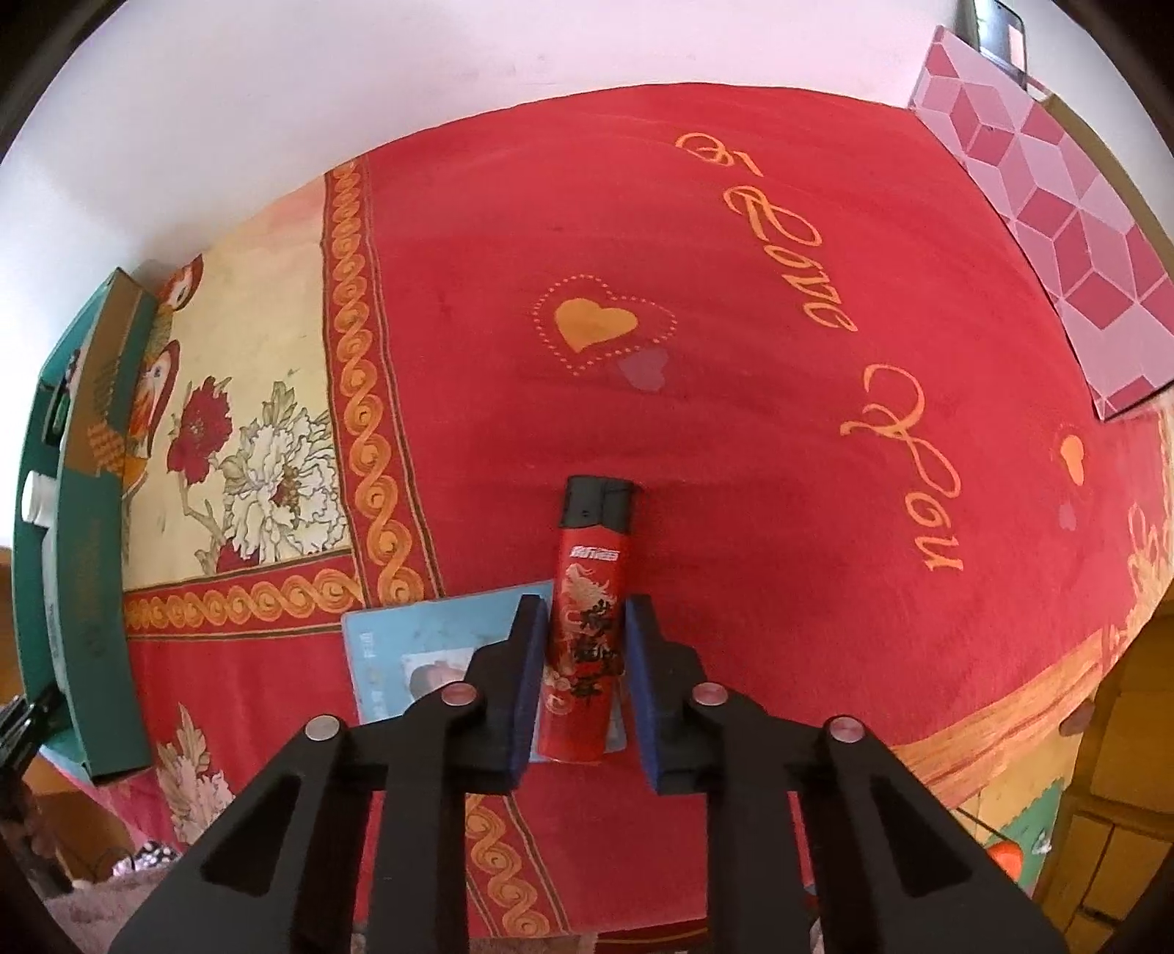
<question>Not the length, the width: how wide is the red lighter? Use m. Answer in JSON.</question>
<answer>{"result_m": 0.017}</answer>
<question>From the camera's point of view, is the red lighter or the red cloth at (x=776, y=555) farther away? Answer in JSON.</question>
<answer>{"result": "red cloth"}</answer>
